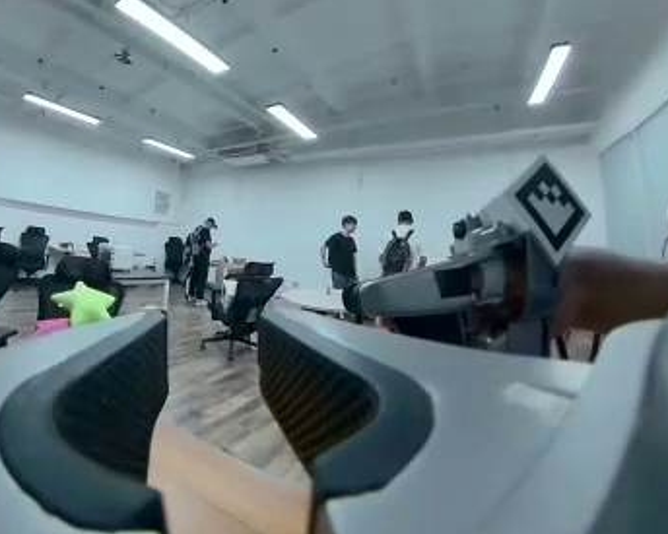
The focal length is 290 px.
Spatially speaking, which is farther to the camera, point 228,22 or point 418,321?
point 228,22

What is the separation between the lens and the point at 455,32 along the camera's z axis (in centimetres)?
310.4

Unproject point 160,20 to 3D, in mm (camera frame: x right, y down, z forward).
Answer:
(-1124, -1750, 1318)

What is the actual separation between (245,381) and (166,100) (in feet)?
14.121

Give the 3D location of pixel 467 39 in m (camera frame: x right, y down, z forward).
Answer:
(2.029, -2.727, 3.264)

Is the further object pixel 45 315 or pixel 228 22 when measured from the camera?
pixel 228 22

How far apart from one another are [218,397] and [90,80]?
459.4 centimetres

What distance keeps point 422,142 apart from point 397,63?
129.7cm

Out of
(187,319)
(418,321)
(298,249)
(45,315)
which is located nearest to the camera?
(418,321)

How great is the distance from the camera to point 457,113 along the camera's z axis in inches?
171.30

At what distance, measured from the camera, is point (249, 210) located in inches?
221.94

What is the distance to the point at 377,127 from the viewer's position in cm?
472.4

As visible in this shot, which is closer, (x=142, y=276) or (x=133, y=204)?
(x=142, y=276)

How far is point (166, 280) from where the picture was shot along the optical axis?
2.967 m

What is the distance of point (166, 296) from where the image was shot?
301.5cm

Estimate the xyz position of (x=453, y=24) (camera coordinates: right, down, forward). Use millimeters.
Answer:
(1750, -2732, 2957)

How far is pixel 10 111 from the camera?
2.279 meters

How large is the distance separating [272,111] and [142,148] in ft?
11.675

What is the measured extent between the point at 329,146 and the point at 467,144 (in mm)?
2298

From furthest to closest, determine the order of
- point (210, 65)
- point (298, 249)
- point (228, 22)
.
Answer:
point (298, 249)
point (228, 22)
point (210, 65)

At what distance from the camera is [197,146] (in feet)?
16.944

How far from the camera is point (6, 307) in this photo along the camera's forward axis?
7.492 feet

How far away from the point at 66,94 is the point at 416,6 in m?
5.027
